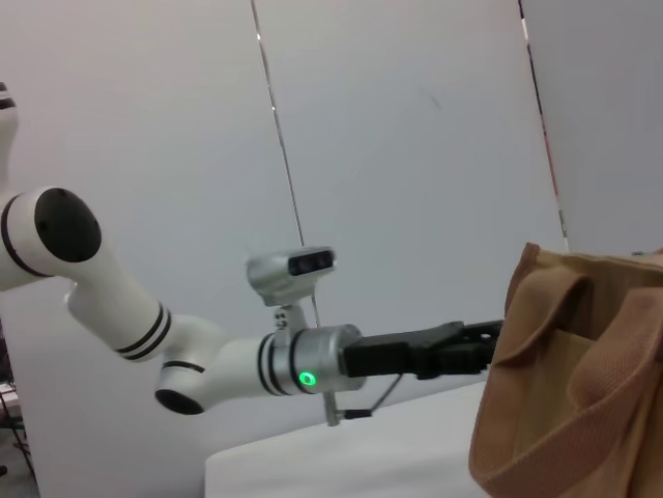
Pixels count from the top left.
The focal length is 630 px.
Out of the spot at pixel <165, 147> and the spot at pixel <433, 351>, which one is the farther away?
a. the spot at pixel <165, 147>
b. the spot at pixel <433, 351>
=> a.
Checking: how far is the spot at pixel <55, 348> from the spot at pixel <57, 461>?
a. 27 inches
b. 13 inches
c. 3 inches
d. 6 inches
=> d.
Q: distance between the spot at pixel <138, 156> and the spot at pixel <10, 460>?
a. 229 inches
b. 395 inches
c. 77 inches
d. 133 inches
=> c.
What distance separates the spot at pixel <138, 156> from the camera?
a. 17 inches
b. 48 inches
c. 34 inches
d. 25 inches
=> c.
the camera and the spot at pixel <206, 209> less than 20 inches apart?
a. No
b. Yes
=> a.
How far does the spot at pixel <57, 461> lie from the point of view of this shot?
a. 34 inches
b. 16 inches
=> a.
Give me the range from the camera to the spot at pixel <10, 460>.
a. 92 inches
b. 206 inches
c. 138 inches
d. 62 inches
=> a.
